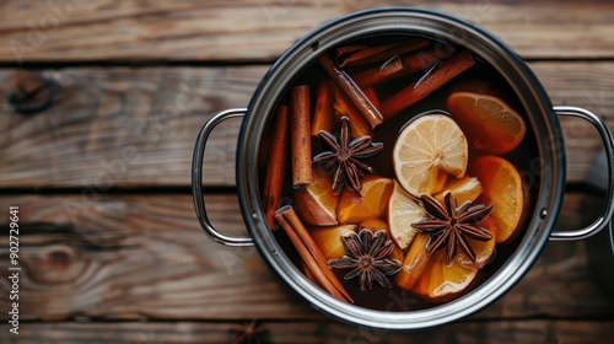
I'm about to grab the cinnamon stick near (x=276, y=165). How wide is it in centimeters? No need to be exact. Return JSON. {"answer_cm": 1}
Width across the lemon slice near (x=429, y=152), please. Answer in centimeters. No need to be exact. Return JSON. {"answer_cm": 5}
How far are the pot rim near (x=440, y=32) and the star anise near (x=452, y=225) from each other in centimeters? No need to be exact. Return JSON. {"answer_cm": 12}
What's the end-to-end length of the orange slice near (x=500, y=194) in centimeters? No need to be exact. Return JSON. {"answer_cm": 5}
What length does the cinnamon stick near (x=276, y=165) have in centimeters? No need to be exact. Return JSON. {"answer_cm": 8}
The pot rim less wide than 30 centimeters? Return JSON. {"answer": true}
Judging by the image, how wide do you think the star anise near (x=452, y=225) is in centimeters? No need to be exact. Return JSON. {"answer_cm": 5}
